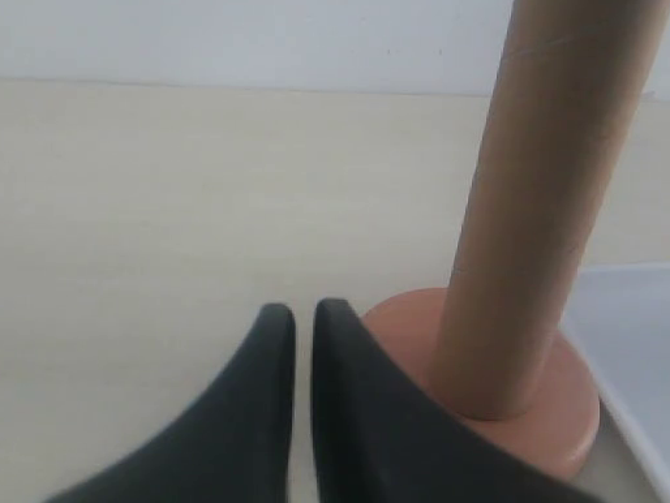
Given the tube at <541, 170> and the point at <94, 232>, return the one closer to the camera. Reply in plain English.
Should be the tube at <541, 170>.
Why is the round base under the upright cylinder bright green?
It isn't green; it's reddish-brown.
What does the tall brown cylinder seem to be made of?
It looks like it is made of cardboard or a similar paper material.
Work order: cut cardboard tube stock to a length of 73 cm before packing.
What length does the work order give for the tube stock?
The work order gives a length of 73 cm.
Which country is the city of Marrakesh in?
Marrakesh is in Morocco.
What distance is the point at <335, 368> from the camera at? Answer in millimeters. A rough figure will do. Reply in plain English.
I'd estimate 91mm.
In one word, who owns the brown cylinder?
Unknown
